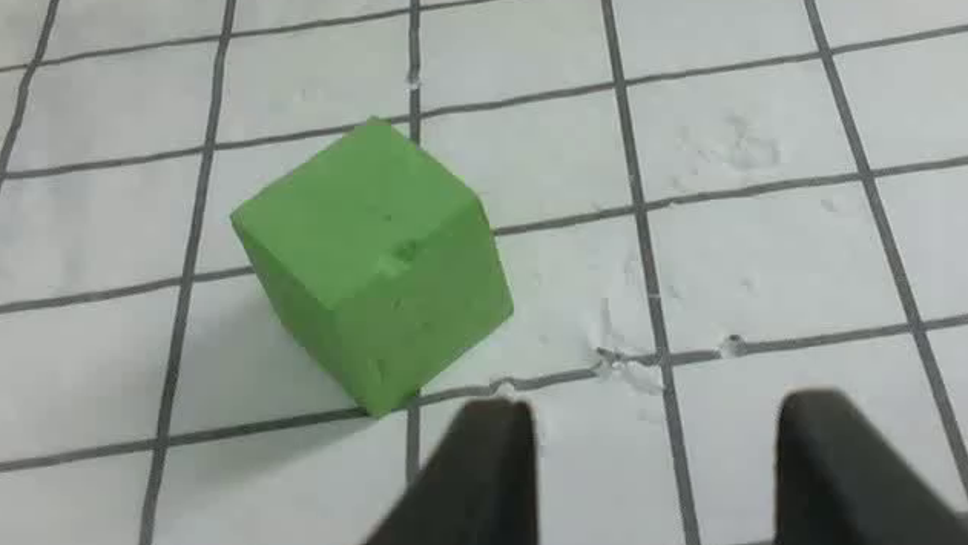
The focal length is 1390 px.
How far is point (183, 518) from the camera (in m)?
0.250
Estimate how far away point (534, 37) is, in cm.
33.4
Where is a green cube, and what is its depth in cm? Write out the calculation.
Location: (372, 266)
Edges: (311, 157), (450, 365)
Apparent span = √((450 − 311)² + (365 − 157)²) = 250 px
True span ≈ 4.7 cm
Distance = focal length × true span ÷ apparent span = 1390 × 4.7 ÷ 250 = 26.1 cm
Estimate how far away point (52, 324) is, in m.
0.288
